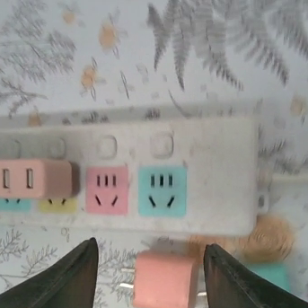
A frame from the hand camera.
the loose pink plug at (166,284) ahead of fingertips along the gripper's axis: 1.4 in
